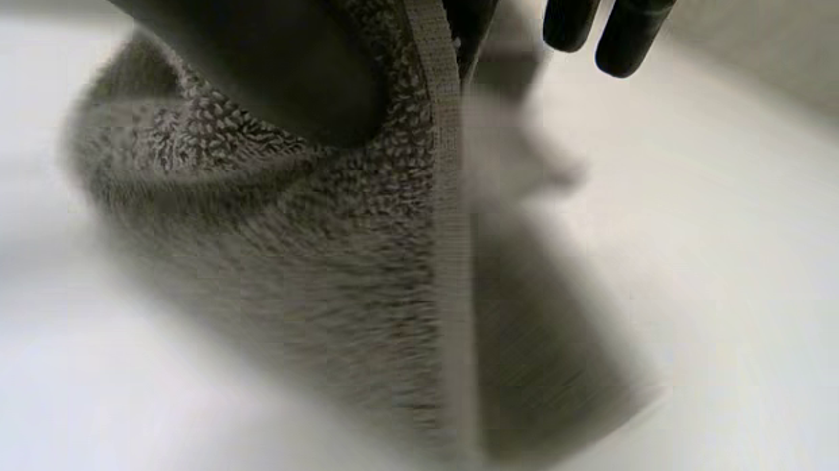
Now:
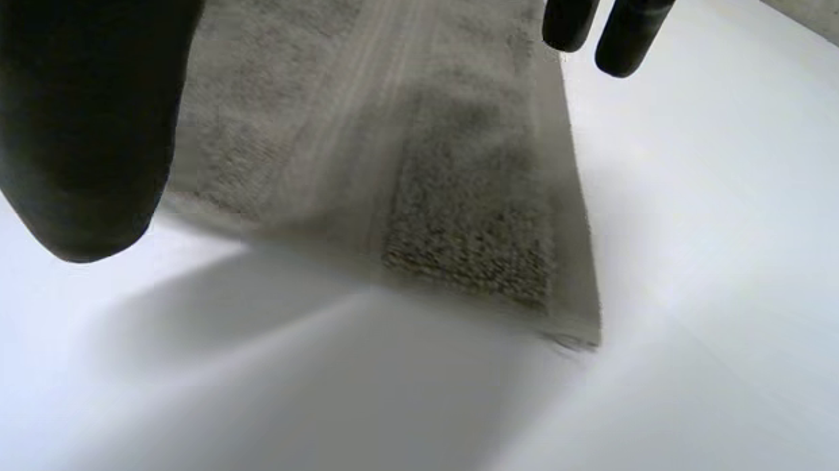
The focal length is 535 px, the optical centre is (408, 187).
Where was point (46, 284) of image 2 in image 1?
out of view
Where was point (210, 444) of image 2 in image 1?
out of view
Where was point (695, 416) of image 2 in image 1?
out of view
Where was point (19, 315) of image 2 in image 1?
out of view
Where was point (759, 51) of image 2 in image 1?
out of view
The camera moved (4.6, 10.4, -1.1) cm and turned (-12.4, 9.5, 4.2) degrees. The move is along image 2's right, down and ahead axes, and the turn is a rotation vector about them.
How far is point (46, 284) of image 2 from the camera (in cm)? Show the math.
In image 1: out of view, so can't triangulate
Depth ≈ 13.3 cm
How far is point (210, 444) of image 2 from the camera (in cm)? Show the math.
In image 1: out of view, so can't triangulate
Depth ≈ 12.2 cm
